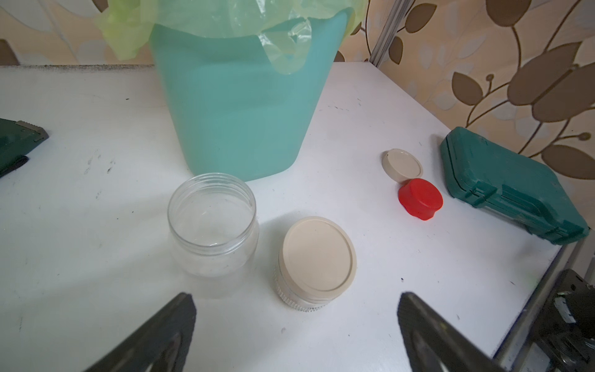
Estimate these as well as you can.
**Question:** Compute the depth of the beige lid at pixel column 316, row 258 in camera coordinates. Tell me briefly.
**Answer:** Maybe 209 mm.

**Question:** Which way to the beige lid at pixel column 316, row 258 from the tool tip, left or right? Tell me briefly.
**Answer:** My answer: right.

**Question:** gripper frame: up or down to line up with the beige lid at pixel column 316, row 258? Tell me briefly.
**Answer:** It's down.

